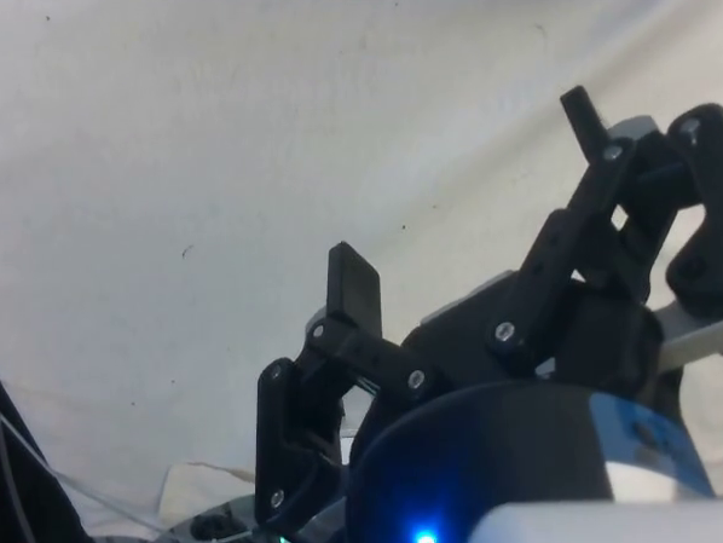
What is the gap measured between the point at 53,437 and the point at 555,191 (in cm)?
59.0

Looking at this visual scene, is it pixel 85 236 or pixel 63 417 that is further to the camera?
pixel 63 417

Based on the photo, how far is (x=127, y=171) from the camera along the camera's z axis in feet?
2.004

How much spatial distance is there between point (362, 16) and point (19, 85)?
26.4cm

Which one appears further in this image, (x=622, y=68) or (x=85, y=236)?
(x=85, y=236)

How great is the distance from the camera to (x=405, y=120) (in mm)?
586

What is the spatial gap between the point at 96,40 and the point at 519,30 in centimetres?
30.9

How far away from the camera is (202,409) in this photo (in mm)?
788

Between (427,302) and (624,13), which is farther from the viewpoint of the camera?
(427,302)

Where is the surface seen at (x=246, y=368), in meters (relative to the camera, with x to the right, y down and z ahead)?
(-0.118, 0.099, 0.751)

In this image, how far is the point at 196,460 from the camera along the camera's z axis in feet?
2.745

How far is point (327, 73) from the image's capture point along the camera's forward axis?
1.846 ft

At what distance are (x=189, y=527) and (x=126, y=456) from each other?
142 millimetres

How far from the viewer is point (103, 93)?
570 mm

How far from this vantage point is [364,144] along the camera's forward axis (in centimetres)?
59.9

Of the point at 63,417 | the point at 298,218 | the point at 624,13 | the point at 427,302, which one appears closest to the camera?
the point at 624,13

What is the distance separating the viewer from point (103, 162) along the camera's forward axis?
60.6 cm

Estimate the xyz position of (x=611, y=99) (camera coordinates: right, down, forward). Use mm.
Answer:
(194, -134, 579)

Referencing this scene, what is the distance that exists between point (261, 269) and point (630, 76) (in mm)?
348

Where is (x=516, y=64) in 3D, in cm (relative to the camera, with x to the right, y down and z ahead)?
(11.7, -15.6, 56.0)

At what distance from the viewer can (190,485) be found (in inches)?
33.74

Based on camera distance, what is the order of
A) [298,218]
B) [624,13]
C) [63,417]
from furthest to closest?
[63,417], [298,218], [624,13]

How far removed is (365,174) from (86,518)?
588mm
